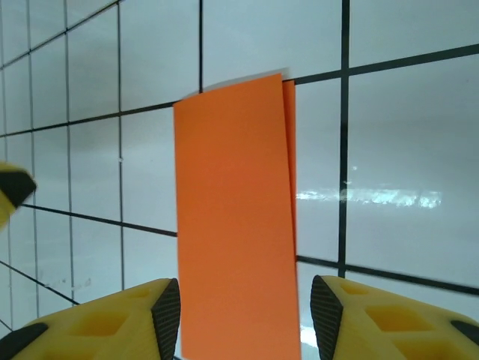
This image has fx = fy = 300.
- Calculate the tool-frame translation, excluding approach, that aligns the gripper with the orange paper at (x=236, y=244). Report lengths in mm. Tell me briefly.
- It's 4 millimeters left and 50 millimeters down.
